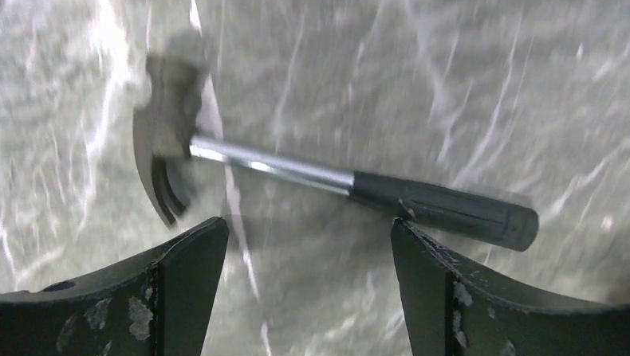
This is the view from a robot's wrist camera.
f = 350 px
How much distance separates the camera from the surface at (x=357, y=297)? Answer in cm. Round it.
Depth: 16 cm.
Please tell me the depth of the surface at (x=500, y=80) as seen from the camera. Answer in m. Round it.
0.14 m.
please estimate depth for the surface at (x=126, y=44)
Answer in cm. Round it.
Around 14 cm.
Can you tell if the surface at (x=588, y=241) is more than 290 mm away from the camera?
no
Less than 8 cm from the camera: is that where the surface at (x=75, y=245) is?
no
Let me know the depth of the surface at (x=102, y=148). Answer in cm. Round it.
That's 15 cm.
